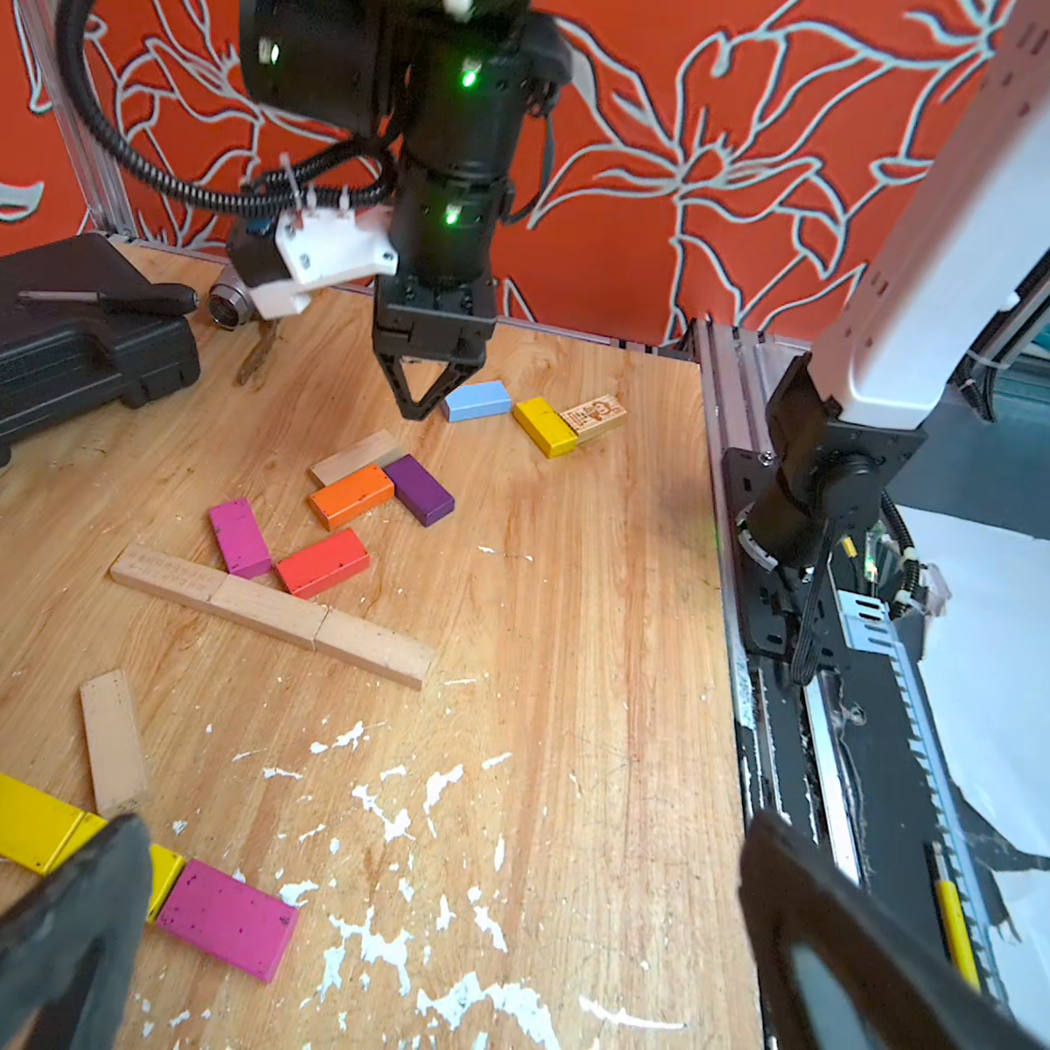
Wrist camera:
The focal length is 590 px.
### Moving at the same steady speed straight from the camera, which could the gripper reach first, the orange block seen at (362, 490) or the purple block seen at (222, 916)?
the purple block

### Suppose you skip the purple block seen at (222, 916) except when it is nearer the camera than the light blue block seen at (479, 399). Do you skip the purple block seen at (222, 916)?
no

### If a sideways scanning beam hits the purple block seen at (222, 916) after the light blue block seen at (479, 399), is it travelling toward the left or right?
left

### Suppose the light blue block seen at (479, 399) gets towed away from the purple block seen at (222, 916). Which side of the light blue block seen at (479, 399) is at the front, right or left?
right

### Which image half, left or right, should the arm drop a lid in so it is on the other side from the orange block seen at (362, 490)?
right

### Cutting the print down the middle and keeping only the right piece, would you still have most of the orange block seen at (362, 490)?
no

